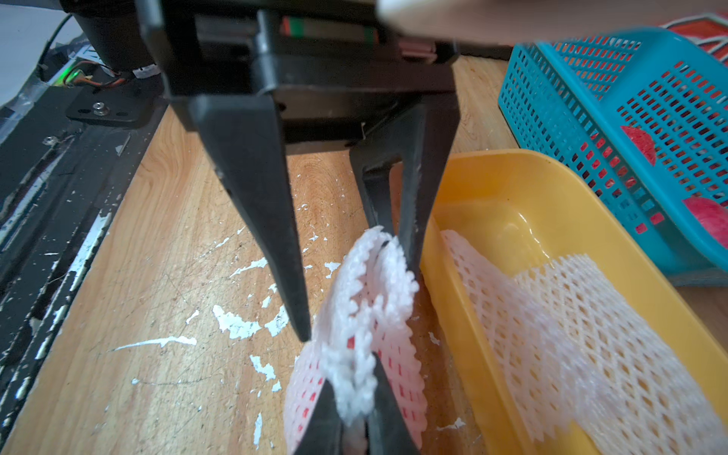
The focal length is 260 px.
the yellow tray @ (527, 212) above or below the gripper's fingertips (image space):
above
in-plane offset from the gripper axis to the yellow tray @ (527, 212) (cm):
18.5 right and 2.8 down
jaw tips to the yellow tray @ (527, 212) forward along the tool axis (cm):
19.3
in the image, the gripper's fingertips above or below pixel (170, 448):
above
